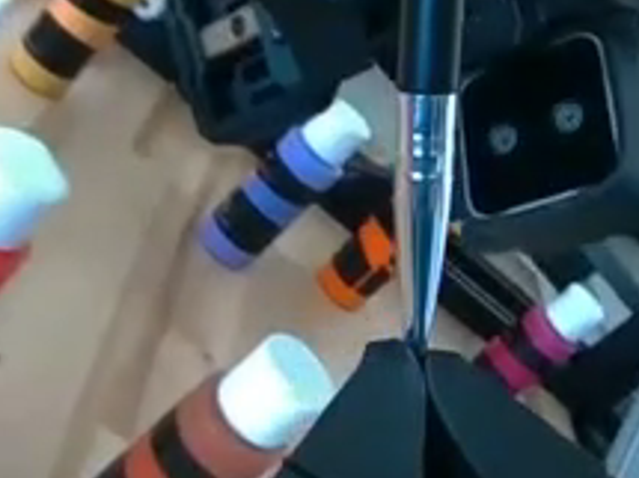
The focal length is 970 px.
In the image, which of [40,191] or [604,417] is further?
[604,417]

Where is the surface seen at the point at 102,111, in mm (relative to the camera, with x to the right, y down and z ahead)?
(-115, -68, 509)

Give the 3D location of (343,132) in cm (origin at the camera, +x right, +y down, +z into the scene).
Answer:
(1.1, -5.1, 46.1)

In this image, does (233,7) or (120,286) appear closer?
(233,7)

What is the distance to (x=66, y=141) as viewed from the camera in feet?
1.523

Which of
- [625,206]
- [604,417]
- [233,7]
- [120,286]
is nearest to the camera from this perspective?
[625,206]

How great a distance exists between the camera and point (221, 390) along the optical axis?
28.5 centimetres

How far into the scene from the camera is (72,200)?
43.7 cm

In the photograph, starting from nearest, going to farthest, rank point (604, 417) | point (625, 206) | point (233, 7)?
point (625, 206) < point (233, 7) < point (604, 417)

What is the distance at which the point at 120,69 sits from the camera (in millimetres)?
554

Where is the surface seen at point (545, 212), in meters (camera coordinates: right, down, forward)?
(0.056, -0.007, 0.239)

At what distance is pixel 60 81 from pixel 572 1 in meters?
0.307

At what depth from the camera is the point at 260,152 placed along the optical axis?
1.992 feet

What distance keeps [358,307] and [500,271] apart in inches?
7.64

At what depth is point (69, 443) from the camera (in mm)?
339

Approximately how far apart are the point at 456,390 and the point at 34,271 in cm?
31.9

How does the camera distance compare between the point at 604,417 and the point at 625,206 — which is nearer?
the point at 625,206

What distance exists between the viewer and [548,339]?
53.8 cm

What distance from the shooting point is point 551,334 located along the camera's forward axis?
1.765 feet

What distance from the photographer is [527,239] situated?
250mm

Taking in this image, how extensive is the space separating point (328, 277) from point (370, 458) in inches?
18.56

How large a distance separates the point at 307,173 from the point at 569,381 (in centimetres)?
31.5

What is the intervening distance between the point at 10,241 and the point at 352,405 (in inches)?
7.44
